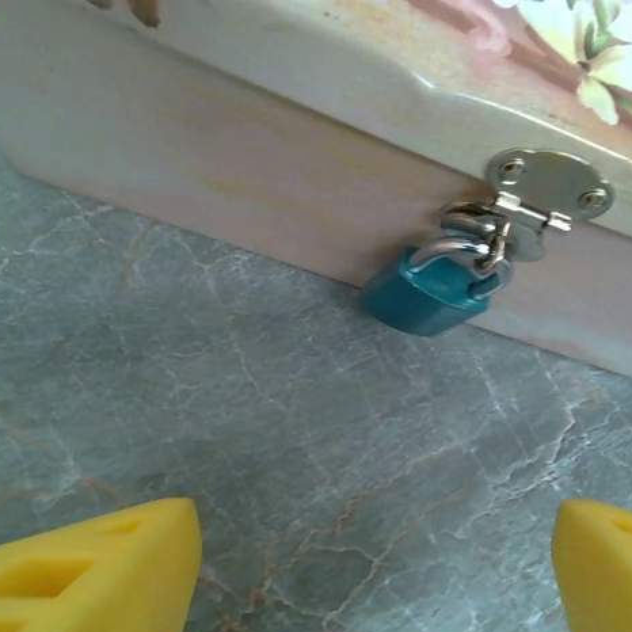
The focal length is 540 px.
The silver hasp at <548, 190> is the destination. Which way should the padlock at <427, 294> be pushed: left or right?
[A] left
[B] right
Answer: [B] right
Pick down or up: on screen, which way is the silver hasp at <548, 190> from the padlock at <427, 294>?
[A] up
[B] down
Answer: [A] up
